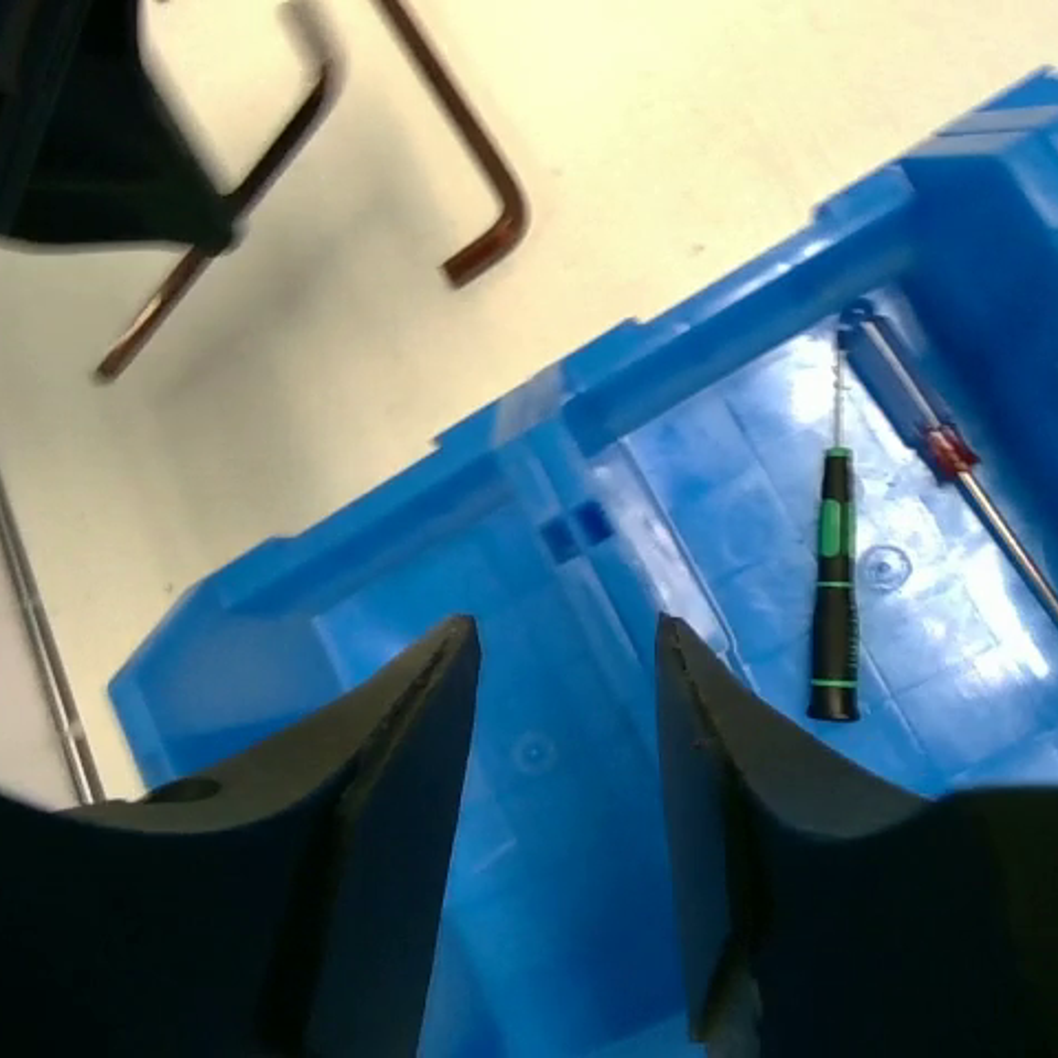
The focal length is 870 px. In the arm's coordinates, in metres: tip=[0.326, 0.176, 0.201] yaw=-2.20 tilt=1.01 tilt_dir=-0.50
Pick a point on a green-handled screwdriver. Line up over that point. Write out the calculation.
Green-handled screwdriver: pixel (834, 611)
Where the gripper would land: (640, 637)
Error right in the image: about 0.054 m
Error up in the image: about 0.009 m
Image right, in the arm's axes = (cos(yaw), sin(yaw)) = (cos(-2.20), sin(-2.20)) = (-0.589, -0.808)
Image up, in the arm's axes = (-sin(yaw), cos(yaw)) = (0.808, -0.589)
Move = error right * image right + error up * image up = 0.054 * (-0.589, -0.808) + 0.009 * (0.808, -0.589) = (-0.025, -0.049) m
New position = tip + move = (0.326, 0.176) + (-0.025, -0.049) = (0.301, 0.127) m
Distance to move = sqrt((-0.025)^2 + (-0.049)^2) = 0.055 m
Lined up before the move (within 0.02 m)? 0.055 >= 0.02, so no
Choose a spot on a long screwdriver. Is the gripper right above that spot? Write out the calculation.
Long screwdriver: pixel (942, 446)
Where the gripper would land: (640, 637)
Error right in the image: about 0.093 m
Error up in the image: about 0.068 m
Image right, in the arm's axes = (cos(yaw), sin(yaw)) = (cos(-2.20), sin(-2.20)) = (-0.589, -0.808)
Image up, in the arm's axes = (-sin(yaw), cos(yaw)) = (0.808, -0.589)
Move = error right * image right + error up * image up = 0.093 * (-0.589, -0.808) + 0.068 * (0.808, -0.589) = (0.000, -0.115) m
New position = tip + move = (0.326, 0.176) + (0.000, -0.115) = (0.326, 0.061) m
Distance to move = sqrt(0.000^2 + (-0.115)^2) = 0.115 m
Lined up (within 0.02 m)? 0.115 >= 0.02, so no
